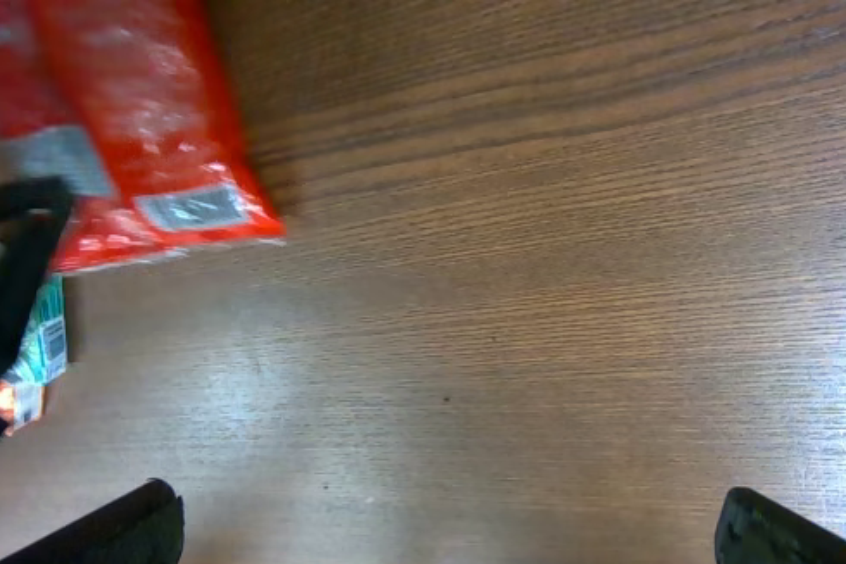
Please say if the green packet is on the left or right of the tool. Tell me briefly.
To center on the green packet, the arm must translate left.
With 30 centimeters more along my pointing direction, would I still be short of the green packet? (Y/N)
N
